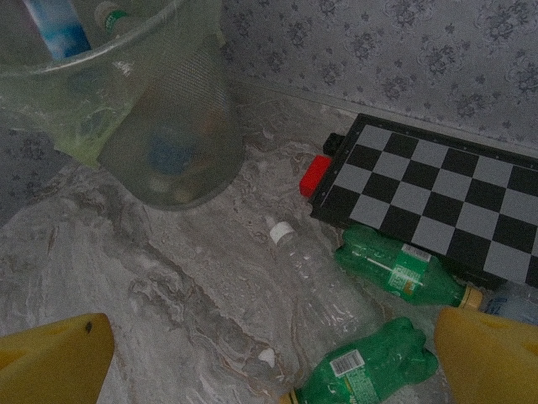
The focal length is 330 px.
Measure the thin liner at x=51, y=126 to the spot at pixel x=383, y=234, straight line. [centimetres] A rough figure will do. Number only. 39
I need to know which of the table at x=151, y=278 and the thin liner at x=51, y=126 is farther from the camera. table
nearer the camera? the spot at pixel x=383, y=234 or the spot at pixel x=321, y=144 spot at pixel x=383, y=234
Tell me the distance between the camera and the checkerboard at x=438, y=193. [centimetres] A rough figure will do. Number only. 42
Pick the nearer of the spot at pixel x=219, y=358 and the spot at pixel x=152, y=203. spot at pixel x=219, y=358
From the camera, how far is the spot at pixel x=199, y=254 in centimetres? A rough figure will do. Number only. 48
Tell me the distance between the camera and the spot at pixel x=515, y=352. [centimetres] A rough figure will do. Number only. 7
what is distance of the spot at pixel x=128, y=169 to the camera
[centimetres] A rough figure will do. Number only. 42
